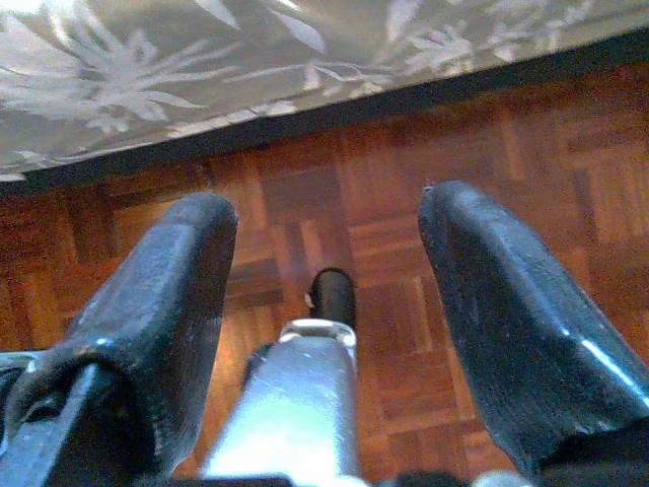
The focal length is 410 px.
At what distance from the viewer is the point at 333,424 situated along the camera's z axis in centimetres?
19.1

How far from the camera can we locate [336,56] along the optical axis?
405 mm

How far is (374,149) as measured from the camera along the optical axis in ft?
2.219

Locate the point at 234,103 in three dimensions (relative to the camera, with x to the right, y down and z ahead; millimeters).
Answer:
(-97, -151, 447)

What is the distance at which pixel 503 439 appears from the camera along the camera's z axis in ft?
0.225

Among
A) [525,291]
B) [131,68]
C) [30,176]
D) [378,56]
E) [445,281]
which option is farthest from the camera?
[30,176]

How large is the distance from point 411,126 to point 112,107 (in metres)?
0.454

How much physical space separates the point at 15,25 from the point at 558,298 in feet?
1.234

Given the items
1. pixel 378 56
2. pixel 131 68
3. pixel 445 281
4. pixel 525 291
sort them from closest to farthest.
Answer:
pixel 525 291
pixel 445 281
pixel 131 68
pixel 378 56

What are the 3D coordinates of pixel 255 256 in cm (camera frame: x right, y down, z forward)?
(-11.4, 2.8, 68.6)

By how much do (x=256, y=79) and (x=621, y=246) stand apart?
662 mm

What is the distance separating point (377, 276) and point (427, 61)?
347 mm

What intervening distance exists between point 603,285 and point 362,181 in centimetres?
45.2

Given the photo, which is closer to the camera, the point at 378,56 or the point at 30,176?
the point at 378,56

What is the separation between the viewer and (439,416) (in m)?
0.693

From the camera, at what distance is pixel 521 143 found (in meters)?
0.676

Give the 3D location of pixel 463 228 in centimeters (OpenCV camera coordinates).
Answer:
(2.7, -0.2, 7.6)

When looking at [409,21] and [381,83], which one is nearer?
[409,21]

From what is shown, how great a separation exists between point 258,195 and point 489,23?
41.7 centimetres

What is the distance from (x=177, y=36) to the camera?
0.325 metres

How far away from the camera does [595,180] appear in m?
0.679

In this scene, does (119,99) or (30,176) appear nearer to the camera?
(119,99)

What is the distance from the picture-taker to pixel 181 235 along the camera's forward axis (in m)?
0.071
